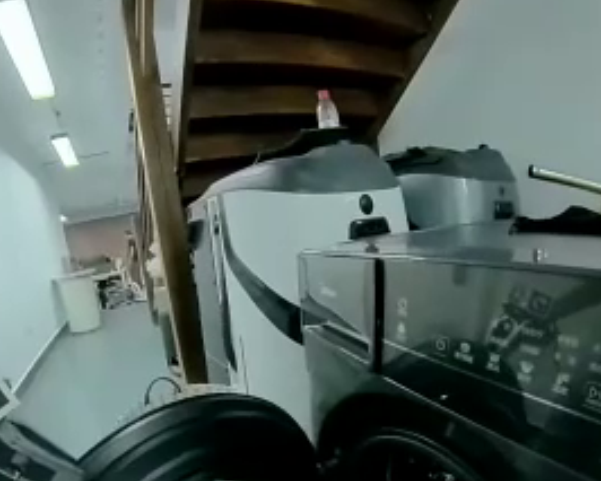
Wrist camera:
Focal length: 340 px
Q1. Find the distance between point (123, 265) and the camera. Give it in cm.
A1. 410.5 cm.

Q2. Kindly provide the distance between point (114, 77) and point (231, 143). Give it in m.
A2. 1.864 m.

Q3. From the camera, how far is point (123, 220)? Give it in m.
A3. 4.163 m.

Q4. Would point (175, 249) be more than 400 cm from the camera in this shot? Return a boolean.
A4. False

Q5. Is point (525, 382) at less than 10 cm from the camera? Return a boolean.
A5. False

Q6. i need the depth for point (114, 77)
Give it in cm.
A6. 277.5 cm.

